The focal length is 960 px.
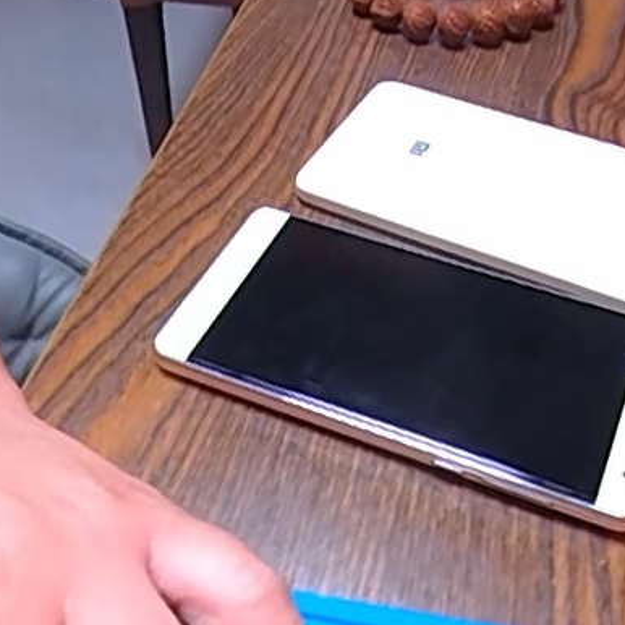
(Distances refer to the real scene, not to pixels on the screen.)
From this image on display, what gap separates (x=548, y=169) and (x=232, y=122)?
122 mm

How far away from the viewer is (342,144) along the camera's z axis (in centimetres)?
40.4

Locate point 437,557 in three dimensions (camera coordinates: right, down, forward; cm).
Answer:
(3.1, 6.1, 24.0)

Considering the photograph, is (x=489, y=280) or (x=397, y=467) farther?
(x=489, y=280)

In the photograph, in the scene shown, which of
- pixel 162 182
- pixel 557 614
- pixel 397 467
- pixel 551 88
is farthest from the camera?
pixel 551 88

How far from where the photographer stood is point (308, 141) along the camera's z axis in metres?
0.357

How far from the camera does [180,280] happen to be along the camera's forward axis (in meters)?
0.311

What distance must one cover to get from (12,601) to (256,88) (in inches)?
10.26

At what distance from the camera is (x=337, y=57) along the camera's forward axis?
0.399 m

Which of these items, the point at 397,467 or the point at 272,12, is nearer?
the point at 397,467

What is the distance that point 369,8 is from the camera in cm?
41.0

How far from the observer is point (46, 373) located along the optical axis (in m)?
0.284

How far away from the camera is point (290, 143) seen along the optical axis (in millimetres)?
356

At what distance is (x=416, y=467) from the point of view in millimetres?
258

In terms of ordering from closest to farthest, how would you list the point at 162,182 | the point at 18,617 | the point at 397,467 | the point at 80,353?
the point at 18,617, the point at 397,467, the point at 80,353, the point at 162,182

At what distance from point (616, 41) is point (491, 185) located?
8.8 centimetres

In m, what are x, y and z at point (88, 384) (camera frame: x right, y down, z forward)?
(-0.065, 0.021, 0.281)

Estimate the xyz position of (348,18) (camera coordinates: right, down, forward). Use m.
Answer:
(0.016, -0.129, 0.418)

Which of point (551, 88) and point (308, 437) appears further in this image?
point (551, 88)

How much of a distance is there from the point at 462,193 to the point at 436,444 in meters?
0.167

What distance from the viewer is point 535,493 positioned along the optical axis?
0.802 ft

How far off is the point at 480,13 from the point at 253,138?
11.7 cm

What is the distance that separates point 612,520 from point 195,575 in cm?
10.9
